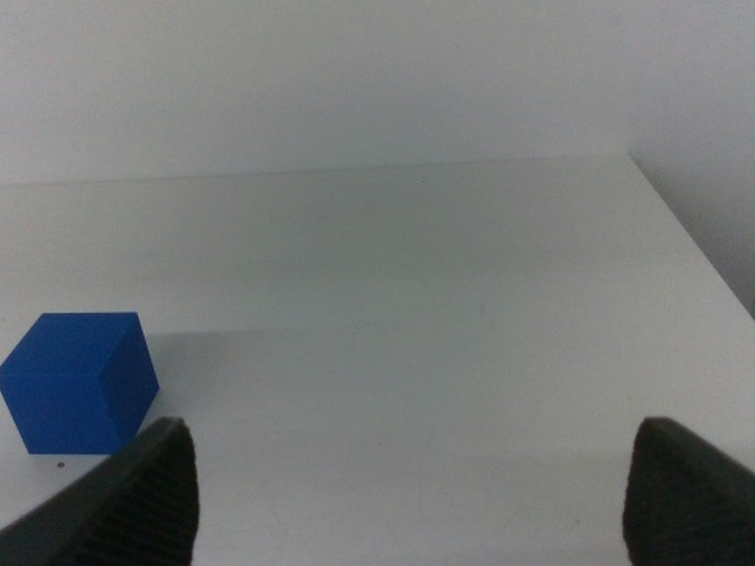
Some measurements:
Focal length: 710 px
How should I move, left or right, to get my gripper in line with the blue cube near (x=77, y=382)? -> left
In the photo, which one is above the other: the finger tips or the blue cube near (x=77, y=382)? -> the blue cube near (x=77, y=382)
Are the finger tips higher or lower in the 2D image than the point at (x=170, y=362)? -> lower
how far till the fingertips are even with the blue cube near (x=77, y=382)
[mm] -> 180
